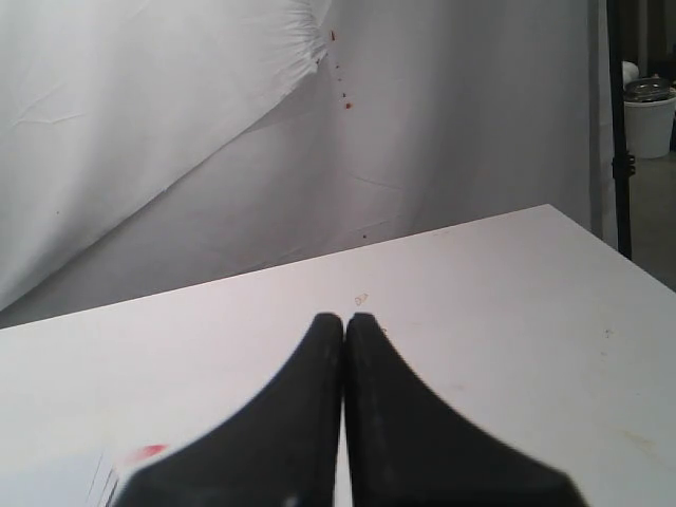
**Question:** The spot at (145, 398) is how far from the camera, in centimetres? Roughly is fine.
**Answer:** 48 centimetres from the camera.

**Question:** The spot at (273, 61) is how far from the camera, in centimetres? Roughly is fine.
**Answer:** Estimated at 85 centimetres.

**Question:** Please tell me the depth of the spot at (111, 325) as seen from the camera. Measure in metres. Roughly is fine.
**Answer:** The camera is 0.62 metres from the spot at (111, 325).

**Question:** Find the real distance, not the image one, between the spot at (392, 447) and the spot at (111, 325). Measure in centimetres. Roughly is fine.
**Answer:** Looks like 63 centimetres.

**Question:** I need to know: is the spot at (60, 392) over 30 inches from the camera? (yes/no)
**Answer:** no

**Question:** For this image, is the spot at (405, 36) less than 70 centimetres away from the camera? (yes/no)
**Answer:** no

